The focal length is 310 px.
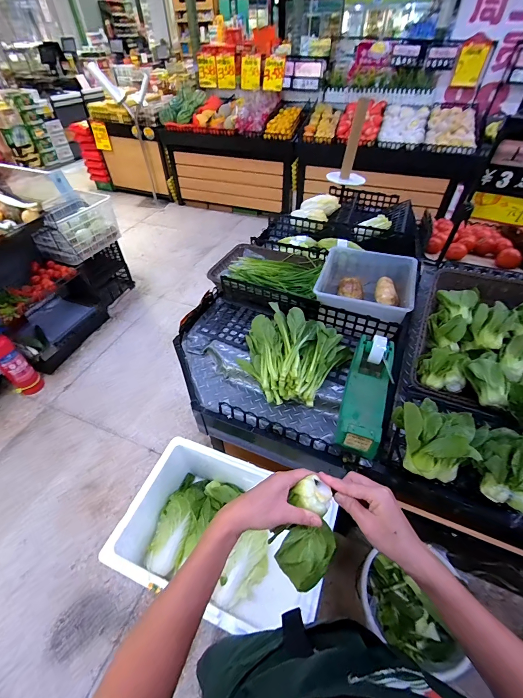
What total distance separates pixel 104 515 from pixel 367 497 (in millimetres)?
1482

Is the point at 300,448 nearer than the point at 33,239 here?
Yes

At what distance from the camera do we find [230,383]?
3.205 feet

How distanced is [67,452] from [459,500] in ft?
5.97

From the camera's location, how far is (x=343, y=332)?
3.431 ft

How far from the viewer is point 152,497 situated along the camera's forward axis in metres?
0.94

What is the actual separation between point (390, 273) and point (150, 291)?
2.05m

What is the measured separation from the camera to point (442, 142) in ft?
7.31

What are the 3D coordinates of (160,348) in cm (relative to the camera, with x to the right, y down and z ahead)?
(-69.4, -0.5, 210.3)

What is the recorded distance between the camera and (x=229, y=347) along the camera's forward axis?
1.01m

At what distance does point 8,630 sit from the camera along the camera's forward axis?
1.17 metres

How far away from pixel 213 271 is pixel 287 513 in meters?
0.97

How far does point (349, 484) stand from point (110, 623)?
4.324ft

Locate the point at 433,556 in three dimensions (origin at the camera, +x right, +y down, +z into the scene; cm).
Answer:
(20.6, 24.9, 36.9)

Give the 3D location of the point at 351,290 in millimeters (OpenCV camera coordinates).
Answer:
(327, -214, 1115)

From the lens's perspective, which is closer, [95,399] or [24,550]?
[24,550]

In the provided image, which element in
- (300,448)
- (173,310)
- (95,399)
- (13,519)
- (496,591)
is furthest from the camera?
(173,310)

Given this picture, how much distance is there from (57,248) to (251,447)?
1.92m

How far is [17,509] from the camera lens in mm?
1489

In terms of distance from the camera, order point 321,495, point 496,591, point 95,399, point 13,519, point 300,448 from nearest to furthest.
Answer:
point 321,495 < point 300,448 < point 496,591 < point 13,519 < point 95,399

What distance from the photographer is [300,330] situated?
89.4 centimetres

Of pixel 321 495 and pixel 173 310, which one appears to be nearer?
pixel 321 495

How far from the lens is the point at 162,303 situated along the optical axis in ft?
8.10
